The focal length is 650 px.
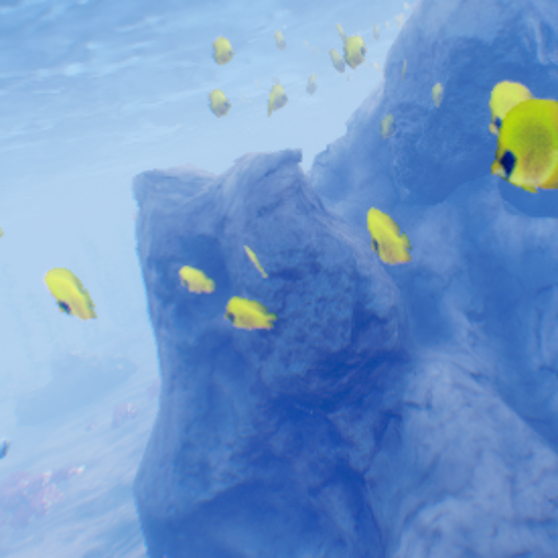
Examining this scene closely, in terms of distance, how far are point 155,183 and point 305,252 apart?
12.1ft

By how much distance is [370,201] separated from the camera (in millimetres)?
12255

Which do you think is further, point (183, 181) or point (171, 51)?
point (171, 51)

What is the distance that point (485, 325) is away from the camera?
11.1 meters

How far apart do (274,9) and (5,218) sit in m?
52.7

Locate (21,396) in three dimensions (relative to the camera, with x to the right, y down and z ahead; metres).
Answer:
(-11.06, 4.65, 32.01)

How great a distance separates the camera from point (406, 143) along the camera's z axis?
11.1 meters

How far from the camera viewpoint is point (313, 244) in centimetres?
912

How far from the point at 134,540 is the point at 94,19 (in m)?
14.3

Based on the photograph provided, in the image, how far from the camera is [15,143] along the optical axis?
3450cm

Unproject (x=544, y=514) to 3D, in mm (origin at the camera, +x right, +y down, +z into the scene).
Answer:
(3296, 2781, 8366)

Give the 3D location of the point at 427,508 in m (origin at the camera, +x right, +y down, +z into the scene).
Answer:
(1.88, 2.71, 8.59)

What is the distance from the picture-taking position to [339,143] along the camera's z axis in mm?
12948

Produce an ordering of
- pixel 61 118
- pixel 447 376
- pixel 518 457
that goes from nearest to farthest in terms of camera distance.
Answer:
pixel 518 457, pixel 447 376, pixel 61 118

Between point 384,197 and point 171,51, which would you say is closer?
point 384,197

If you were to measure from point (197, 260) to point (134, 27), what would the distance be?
14.3 meters

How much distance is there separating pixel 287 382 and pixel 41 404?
24.5 meters

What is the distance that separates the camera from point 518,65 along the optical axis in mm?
10526

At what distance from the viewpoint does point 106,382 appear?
106 feet

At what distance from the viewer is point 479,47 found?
10.4 meters

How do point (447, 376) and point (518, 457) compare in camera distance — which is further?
point (447, 376)

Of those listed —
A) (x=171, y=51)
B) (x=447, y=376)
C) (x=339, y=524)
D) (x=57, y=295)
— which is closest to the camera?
(x=57, y=295)

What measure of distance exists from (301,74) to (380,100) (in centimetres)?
3217
